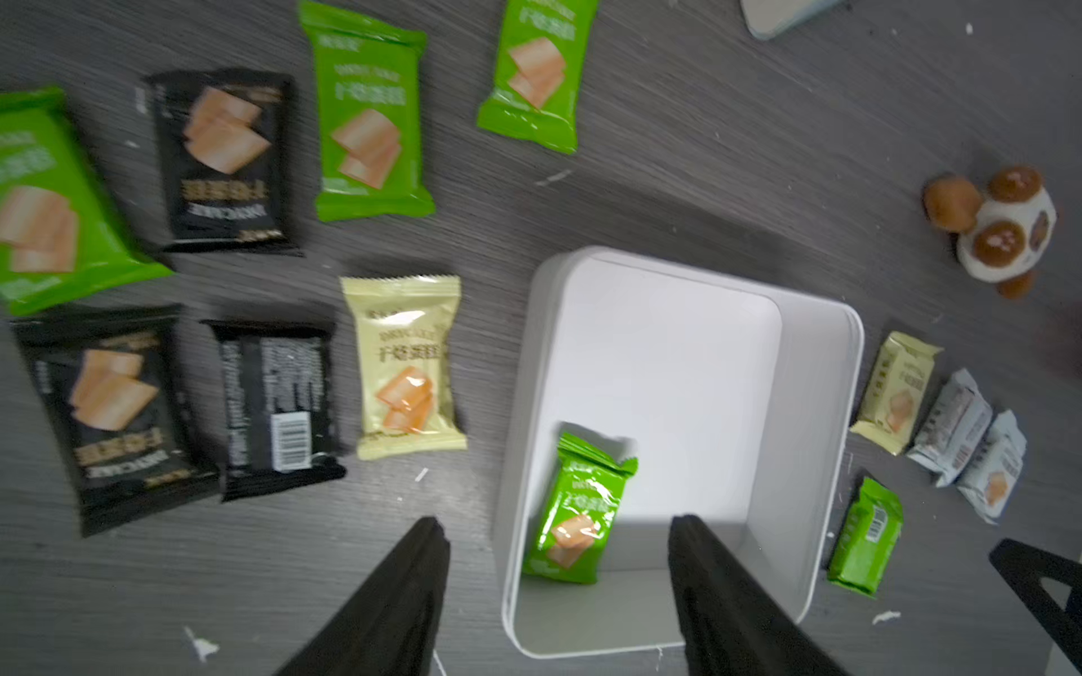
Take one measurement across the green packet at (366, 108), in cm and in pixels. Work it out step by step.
Actual size ≈ 4.4 cm
Edges: (318, 111), (419, 106)
Apparent size = √((419 - 318)² + (111 - 106)²) = 101 px
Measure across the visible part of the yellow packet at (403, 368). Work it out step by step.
Actual size ≈ 8.6 cm
Edges: (400, 277), (407, 452)
Apparent size = √((407 - 400)² + (452 - 277)²) = 175 px
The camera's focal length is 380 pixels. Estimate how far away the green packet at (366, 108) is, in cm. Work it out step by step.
Distance = focal length · actual size / apparent size = 380 · 4.4 / 101 = 16.6 cm
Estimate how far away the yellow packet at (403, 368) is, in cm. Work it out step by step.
Distance = focal length · actual size / apparent size = 380 · 8.6 / 175 = 18.7 cm
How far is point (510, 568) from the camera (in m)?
0.171
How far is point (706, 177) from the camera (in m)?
0.240
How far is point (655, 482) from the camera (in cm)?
24.7
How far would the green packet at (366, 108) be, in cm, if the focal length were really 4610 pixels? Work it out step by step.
Distance = focal length · actual size / apparent size = 4610 · 4.4 / 101 = 200.8 cm
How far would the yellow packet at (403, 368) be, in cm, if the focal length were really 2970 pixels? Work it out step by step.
Distance = focal length · actual size / apparent size = 2970 · 8.6 / 175 = 146.0 cm
